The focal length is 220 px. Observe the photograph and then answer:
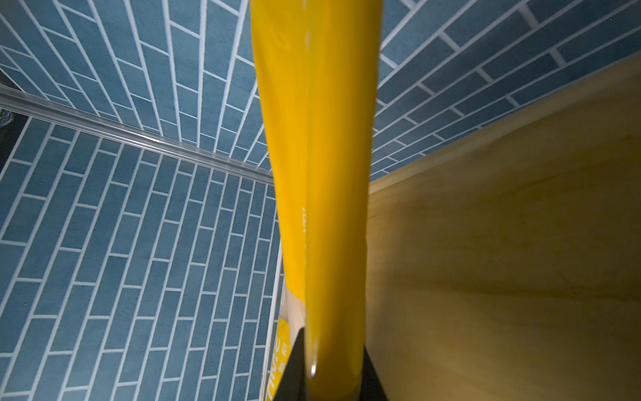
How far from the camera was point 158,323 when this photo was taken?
53.1cm

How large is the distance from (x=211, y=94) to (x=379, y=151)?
0.372 metres

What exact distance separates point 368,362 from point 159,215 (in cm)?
65.6

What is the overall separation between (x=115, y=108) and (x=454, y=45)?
65.5 cm

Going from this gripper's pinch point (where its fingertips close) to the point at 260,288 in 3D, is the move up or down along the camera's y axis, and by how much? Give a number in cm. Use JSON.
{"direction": "down", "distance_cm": 17.5}

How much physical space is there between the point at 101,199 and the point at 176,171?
163 millimetres

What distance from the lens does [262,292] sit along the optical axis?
660 mm

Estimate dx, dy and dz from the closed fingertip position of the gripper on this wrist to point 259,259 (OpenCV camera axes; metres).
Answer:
(-0.187, 0.099, 0.577)

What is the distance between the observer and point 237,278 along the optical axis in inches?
24.99

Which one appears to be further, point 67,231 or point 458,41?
point 67,231

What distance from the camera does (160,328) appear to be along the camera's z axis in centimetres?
53.1

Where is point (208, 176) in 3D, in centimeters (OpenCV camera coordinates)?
(-32.4, -7.7, 64.2)

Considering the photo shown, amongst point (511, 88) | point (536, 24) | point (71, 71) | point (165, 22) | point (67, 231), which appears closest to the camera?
point (536, 24)

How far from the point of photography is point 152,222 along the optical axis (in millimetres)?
559

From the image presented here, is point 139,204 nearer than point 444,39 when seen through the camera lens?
No

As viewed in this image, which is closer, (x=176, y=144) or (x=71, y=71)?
(x=71, y=71)

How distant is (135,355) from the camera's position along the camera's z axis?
1.647ft

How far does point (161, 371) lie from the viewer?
519 millimetres

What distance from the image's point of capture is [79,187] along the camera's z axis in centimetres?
50.8

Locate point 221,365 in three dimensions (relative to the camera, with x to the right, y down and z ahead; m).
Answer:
(-0.261, 0.384, 0.580)

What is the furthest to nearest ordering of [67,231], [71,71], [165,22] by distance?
[67,231]
[71,71]
[165,22]

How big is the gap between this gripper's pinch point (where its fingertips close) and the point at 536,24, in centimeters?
37.8

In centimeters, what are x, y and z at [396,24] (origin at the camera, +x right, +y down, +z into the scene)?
(8.9, -20.4, 27.1)

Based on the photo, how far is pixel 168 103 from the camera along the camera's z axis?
0.454 m

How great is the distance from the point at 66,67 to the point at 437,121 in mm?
677

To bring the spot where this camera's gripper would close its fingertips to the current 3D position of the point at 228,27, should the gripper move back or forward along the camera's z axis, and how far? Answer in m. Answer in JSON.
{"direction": "forward", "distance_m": 0.202}

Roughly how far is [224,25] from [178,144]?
0.404 m
